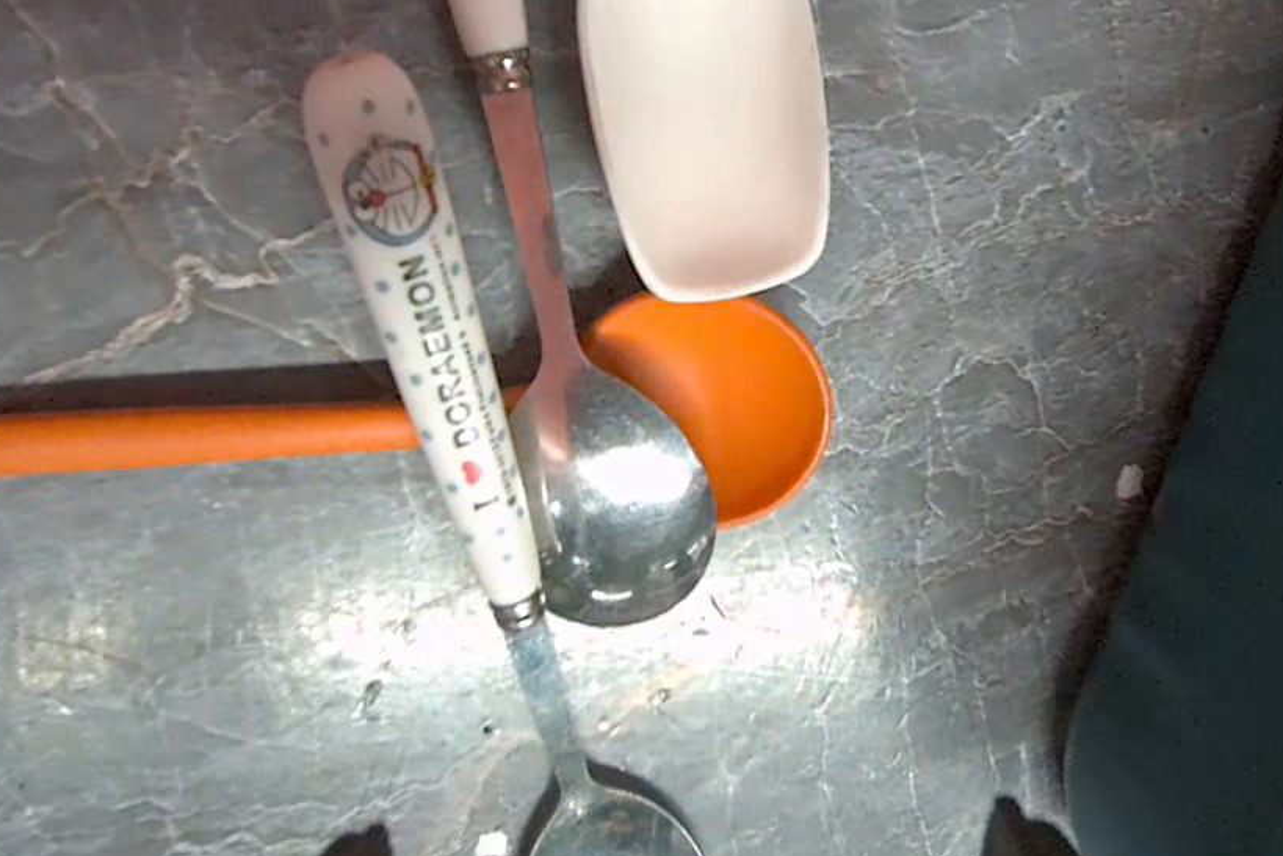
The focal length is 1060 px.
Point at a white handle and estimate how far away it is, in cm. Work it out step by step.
Pixel: (376, 148)
Opposite edges: (343, 57), (524, 601)
Apparent span = √((524 - 343)² + (601 - 57)²) = 573 px
Actual span ≈ 8.2 cm
Distance from the camera = focal length · actual span / apparent span = 1060 · 8.2 / 573 = 15.2 cm
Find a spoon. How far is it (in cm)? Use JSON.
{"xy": [699, 43], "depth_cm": 16.3}
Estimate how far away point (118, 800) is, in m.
0.170
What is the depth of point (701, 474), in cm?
17.4
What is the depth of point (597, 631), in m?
0.191
